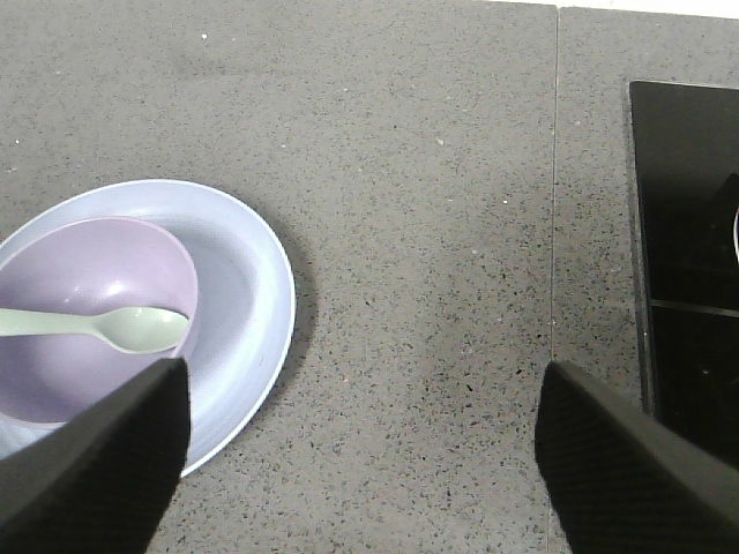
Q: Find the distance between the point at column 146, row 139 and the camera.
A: 49.3 centimeters
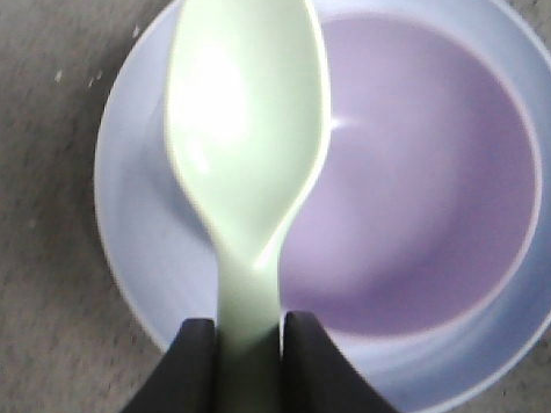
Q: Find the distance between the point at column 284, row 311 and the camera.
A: 25.6 centimeters
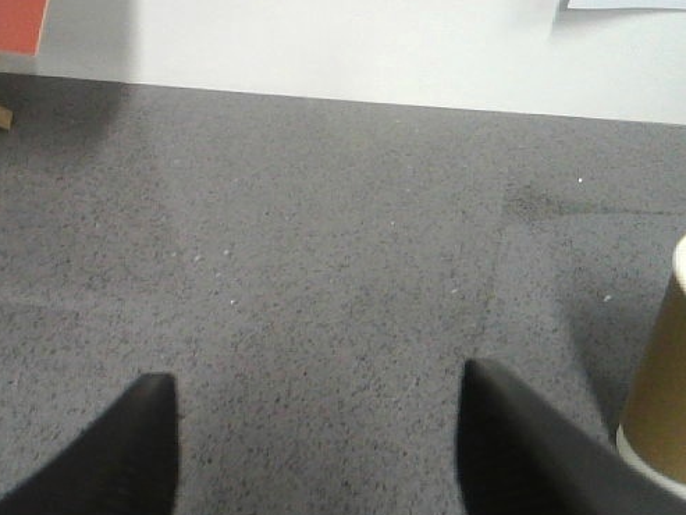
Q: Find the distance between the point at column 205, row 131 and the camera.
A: 62.6 centimeters
